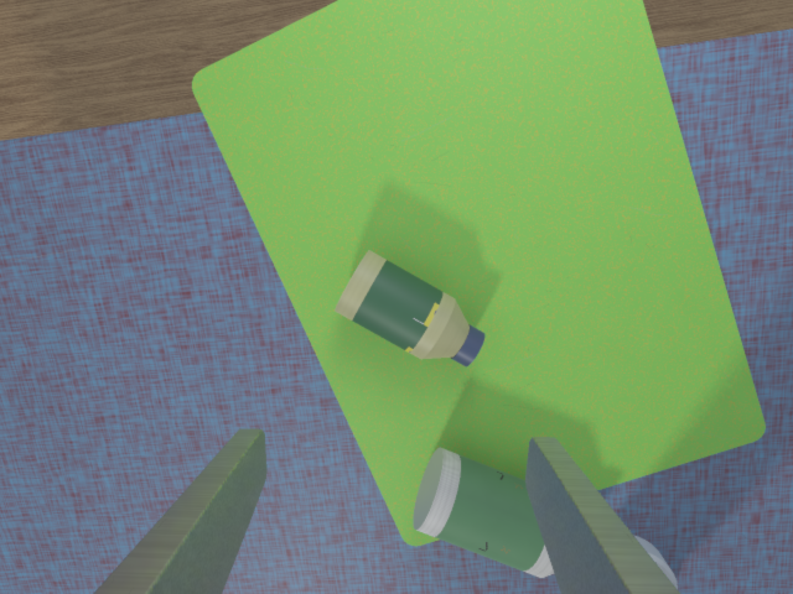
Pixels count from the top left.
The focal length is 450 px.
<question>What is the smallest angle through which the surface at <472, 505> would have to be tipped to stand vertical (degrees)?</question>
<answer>58°.</answer>
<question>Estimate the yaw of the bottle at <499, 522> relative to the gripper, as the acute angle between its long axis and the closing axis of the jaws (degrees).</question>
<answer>20°.</answer>
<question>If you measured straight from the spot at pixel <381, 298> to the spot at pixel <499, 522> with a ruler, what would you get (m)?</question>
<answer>0.190 metres.</answer>
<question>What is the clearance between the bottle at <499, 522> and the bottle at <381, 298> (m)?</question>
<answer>0.075 metres.</answer>
